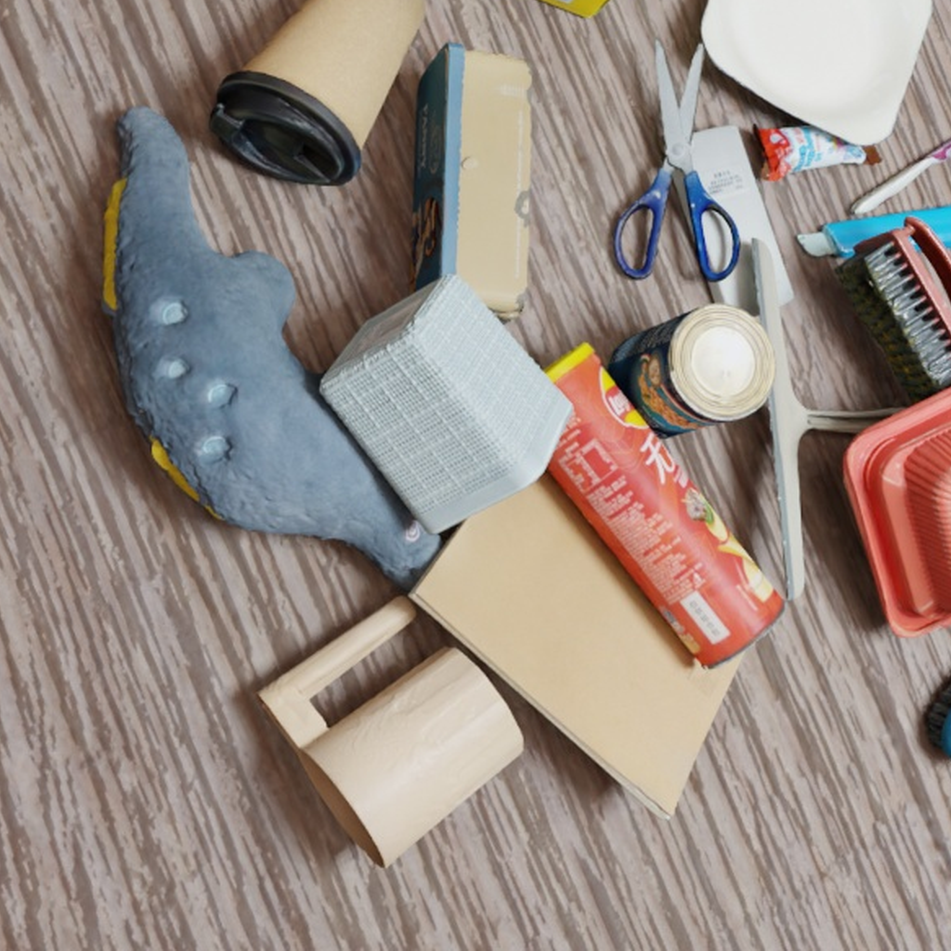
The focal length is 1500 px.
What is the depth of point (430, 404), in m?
0.817
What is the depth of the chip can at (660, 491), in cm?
95.2
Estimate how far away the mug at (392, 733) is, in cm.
87.4
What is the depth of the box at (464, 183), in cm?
93.6
